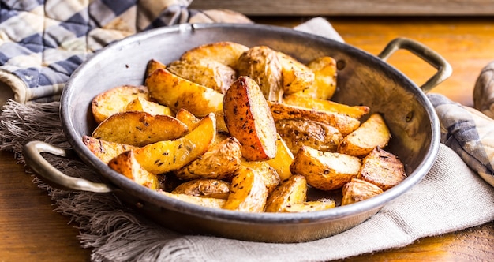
<question>I'd like the distance from the camera to the stack of potato wedges.</question>
<answer>66.0 cm</answer>
<question>How wide is the golden brown potato wedge at pixel 139,129 where the fingers would close on it?</question>
<answer>2.5 cm</answer>
<question>Length of the stack of potato wedges (longest side)?</question>
<answer>23.6 cm</answer>
<question>Let me know the length of the golden brown potato wedge at pixel 139,129.</question>
<answer>7.0 cm</answer>
